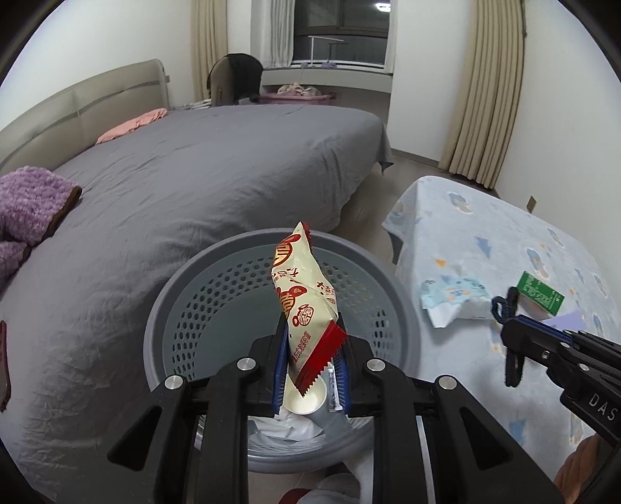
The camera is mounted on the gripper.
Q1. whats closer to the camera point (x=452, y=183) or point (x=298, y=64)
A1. Point (x=452, y=183).

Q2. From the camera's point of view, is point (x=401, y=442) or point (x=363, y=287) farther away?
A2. Point (x=363, y=287).

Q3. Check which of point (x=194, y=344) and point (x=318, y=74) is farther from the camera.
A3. Point (x=318, y=74).

